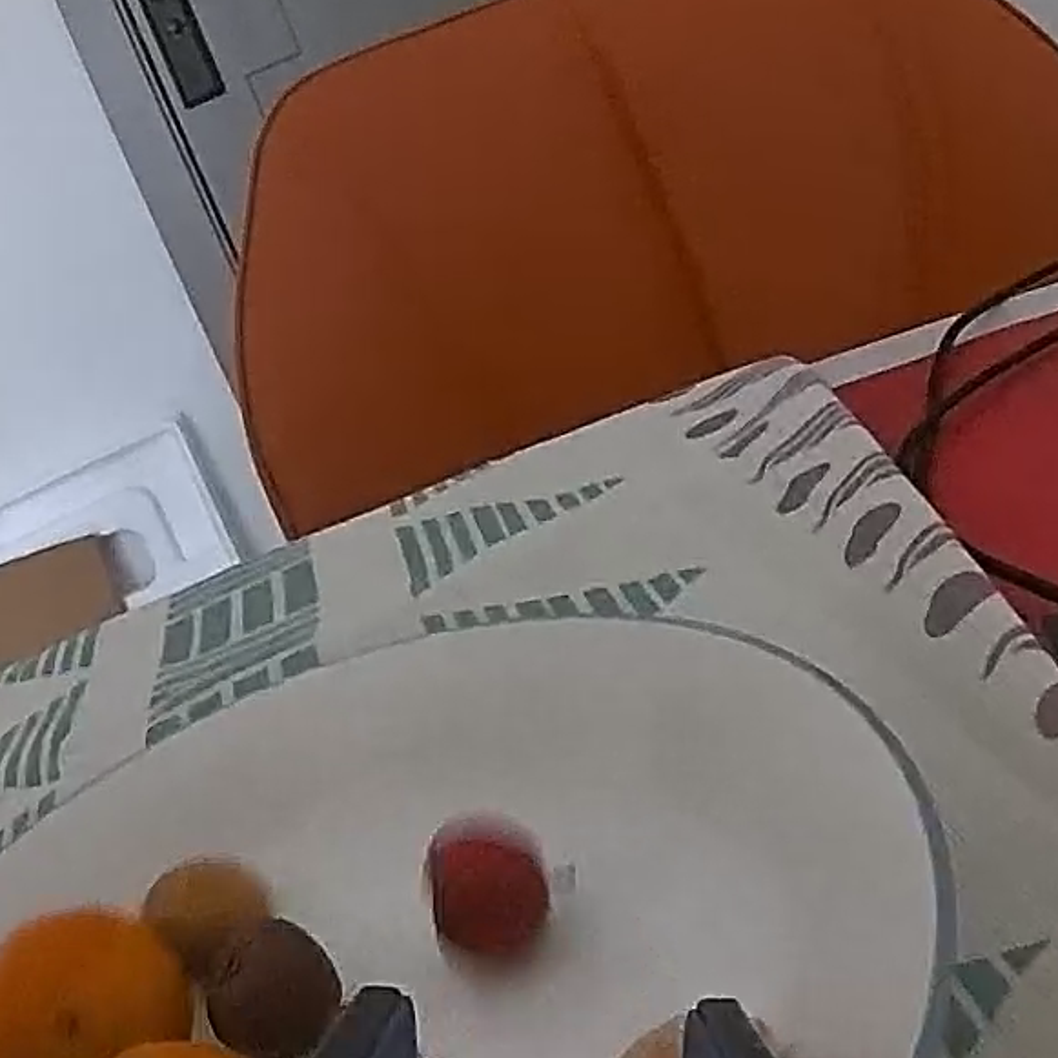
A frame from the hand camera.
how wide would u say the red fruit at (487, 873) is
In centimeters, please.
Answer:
2.0 cm
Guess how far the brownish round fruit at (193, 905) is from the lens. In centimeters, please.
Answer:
24.5 cm
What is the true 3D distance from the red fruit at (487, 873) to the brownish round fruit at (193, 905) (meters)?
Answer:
0.059 m
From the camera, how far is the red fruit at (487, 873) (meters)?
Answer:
0.228 m
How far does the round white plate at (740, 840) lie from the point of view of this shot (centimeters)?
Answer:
21.8 cm
